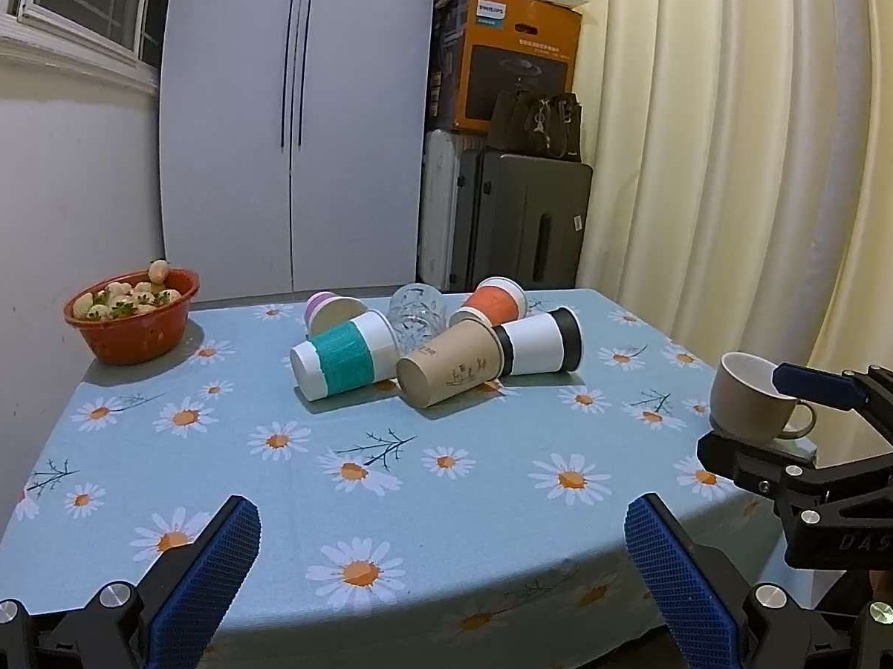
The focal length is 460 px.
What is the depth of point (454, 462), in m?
0.37
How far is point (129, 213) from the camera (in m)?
1.13
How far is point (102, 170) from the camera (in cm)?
87.7
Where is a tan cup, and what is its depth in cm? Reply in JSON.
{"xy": [462, 356], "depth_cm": 42.5}
